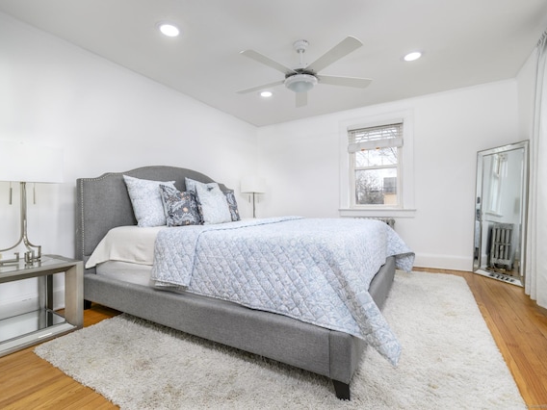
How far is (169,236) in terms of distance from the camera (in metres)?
1.95

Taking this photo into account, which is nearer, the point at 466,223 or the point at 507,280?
the point at 507,280

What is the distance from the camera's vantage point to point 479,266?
3.57 m

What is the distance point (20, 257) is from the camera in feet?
7.44

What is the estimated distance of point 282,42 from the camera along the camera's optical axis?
8.38ft

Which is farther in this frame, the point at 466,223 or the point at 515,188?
the point at 466,223

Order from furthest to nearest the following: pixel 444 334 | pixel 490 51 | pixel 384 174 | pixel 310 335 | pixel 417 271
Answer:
1. pixel 384 174
2. pixel 417 271
3. pixel 490 51
4. pixel 444 334
5. pixel 310 335

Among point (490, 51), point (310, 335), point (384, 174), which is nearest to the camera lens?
point (310, 335)

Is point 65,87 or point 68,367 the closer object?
point 68,367

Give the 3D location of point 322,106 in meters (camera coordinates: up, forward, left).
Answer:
(1.50, 4.30, -0.73)

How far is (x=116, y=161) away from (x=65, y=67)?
923 mm

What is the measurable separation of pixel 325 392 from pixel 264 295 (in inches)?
20.8

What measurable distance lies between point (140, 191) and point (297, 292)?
1989mm

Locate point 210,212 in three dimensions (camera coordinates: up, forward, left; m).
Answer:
(-0.08, 3.05, 0.69)

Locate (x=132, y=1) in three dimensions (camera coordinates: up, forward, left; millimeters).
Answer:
(1479, 2030, 1026)

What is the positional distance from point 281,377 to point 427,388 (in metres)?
0.71

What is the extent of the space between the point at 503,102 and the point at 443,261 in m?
2.13

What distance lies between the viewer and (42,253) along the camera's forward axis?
2.40m

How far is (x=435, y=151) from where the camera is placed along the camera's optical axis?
393 cm

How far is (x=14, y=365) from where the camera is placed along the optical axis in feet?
5.24

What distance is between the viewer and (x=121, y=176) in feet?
9.20

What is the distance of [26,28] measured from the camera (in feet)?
7.56

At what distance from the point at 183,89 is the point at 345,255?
3.19 meters
